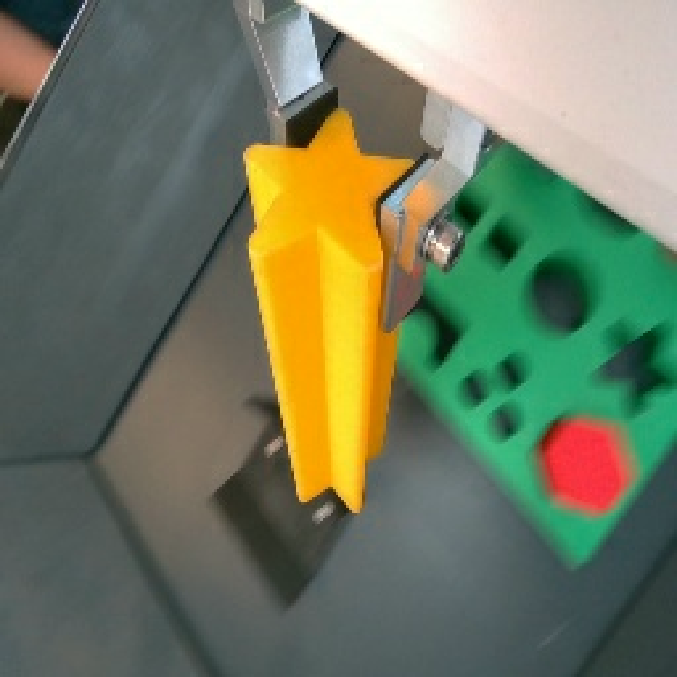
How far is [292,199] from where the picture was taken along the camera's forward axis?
0.122 meters

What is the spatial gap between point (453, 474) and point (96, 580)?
1.344ft

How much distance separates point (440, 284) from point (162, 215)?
0.328m

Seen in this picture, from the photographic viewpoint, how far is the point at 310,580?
1.381 feet

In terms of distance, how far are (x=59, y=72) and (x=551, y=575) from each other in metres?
0.611

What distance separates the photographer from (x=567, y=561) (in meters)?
0.361

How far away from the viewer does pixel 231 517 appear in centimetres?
43.2

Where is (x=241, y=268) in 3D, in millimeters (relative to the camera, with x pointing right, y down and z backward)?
(-108, -64, -501)

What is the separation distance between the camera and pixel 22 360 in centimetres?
48.7

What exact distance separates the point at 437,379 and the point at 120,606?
0.400 meters

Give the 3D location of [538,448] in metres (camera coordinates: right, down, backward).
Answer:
(0.168, 0.067, -0.332)

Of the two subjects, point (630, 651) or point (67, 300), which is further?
point (67, 300)

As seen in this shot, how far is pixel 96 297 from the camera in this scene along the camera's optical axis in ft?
1.611

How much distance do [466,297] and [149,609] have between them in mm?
430

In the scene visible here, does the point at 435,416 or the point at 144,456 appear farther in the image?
the point at 144,456

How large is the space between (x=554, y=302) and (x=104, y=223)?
0.485 m

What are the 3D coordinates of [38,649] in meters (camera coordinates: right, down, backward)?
(-0.305, 0.243, -0.426)

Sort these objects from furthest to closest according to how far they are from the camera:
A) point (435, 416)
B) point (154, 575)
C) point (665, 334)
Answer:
point (154, 575)
point (435, 416)
point (665, 334)

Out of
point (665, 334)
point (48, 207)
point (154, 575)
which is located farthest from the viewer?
point (154, 575)

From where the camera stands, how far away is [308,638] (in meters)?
0.426

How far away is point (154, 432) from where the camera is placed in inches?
20.29

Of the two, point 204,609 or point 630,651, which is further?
point 204,609

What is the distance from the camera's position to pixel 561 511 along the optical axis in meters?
0.324
